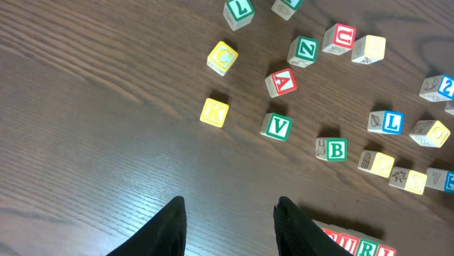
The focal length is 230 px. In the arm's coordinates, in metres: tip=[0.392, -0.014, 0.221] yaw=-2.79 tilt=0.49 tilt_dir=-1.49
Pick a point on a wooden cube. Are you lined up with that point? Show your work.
Wooden cube: at (301, 57)
Spot straight below the gripper: (204, 155)
Gap right in the image ≈ 0.125 m
Gap up in the image ≈ 0.133 m
Image right, in the arm's axes = (cos(yaw), sin(yaw)) = (cos(-2.79), sin(-2.79)) = (-0.939, -0.344)
Image up, in the arm's axes = (-sin(yaw), cos(yaw)) = (0.344, -0.939)
Move = gap right * image right + gap up * image up = 0.125 * (-0.939, -0.344) + 0.133 * (0.344, -0.939) = (-0.072, -0.168) m
Target = tip + move = (0.392, -0.014) + (-0.072, -0.168) = (0.320, -0.182) m
Length of the move = sqrt((-0.072)^2 + (-0.168)^2) = 0.183 m
Lined up (within 0.02 m)? 0.183 >= 0.02, so no
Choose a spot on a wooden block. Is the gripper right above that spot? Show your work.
Wooden block: at (429, 132)
Spot straight below the gripper: (204, 155)
Gap right in the image ≈ 0.321 m
Gap up in the image ≈ 0.036 m
Image right, in the arm's axes = (cos(yaw), sin(yaw)) = (cos(-2.79), sin(-2.79)) = (-0.939, -0.344)
Image up, in the arm's axes = (-sin(yaw), cos(yaw)) = (0.344, -0.939)
Move = gap right * image right + gap up * image up = 0.321 * (-0.939, -0.344) + 0.036 * (0.344, -0.939) = (-0.289, -0.144) m
Target = tip + move = (0.392, -0.014) + (-0.289, -0.144) = (0.103, -0.158) m
Length of the move = sqrt((-0.289)^2 + (-0.144)^2) = 0.323 m
Lined up (within 0.02 m)? 0.323 >= 0.02, so no
